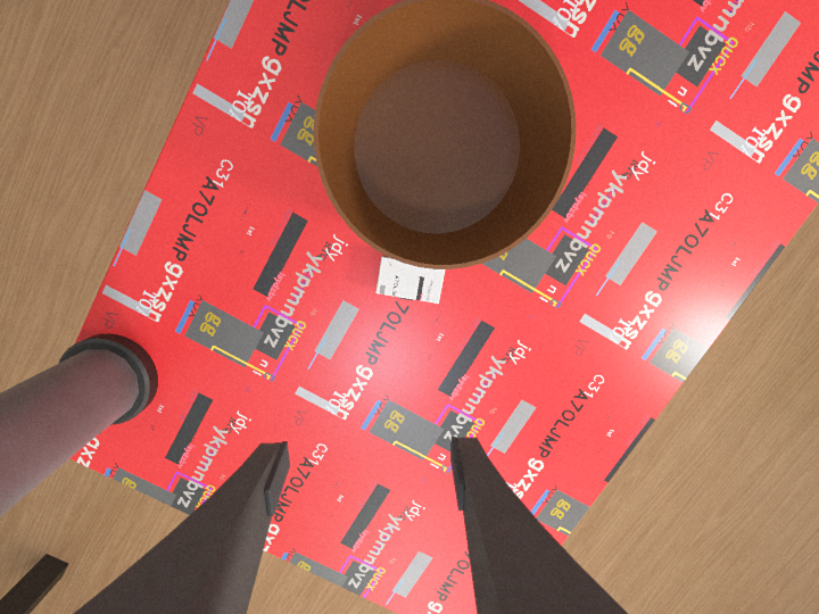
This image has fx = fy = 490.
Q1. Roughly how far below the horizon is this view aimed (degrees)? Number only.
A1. 77

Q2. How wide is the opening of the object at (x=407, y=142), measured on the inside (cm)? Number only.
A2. 19

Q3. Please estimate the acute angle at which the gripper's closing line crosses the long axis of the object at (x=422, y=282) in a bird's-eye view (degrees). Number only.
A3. 11

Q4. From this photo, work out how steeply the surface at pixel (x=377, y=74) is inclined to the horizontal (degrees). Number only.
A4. 70

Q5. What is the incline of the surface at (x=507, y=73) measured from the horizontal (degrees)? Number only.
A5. 73

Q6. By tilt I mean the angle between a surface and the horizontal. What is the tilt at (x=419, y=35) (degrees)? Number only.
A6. 76

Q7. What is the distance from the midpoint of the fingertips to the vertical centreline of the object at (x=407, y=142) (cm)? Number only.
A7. 11

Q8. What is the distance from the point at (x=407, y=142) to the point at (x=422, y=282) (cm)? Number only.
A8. 13

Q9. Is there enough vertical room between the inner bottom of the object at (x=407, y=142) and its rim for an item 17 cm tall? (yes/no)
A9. no

